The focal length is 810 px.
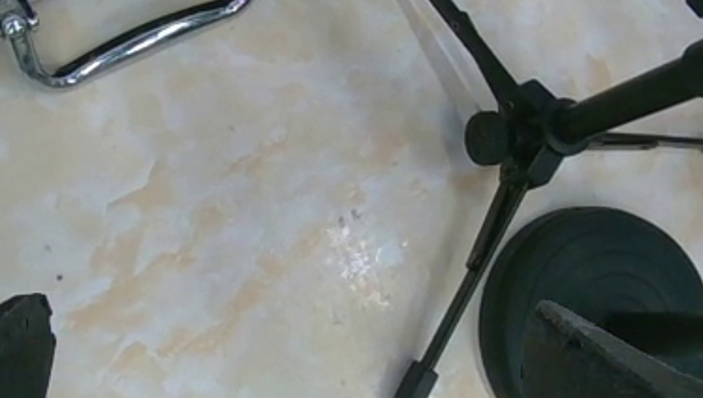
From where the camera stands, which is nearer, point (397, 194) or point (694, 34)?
point (397, 194)

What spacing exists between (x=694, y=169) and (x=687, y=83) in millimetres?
157

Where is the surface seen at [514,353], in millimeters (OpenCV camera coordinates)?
(66, 64, 340)

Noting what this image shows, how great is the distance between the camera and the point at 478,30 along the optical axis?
37.1cm

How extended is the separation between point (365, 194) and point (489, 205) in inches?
2.25

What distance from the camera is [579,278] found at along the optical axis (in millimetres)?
352

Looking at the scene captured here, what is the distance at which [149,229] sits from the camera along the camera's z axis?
0.308m

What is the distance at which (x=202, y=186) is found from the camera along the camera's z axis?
0.318 m

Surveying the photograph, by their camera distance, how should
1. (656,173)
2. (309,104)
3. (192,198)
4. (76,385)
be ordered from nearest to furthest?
(76,385), (192,198), (309,104), (656,173)

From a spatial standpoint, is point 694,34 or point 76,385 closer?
point 76,385

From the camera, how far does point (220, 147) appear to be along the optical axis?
1.059ft

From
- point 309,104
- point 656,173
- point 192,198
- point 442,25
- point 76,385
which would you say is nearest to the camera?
point 76,385

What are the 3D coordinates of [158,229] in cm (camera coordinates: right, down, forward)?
(-7.5, 1.2, 30.9)

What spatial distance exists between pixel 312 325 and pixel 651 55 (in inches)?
8.32

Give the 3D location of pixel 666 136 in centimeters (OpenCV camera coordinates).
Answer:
(14.7, -2.9, 39.8)

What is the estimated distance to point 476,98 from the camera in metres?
0.365

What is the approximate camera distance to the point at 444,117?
0.358m

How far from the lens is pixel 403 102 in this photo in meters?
0.353

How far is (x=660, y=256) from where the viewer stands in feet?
1.209

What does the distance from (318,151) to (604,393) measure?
233 millimetres

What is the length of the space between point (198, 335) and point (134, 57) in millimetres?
112

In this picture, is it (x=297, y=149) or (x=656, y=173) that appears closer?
(x=297, y=149)

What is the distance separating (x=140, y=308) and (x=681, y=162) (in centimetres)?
26.0
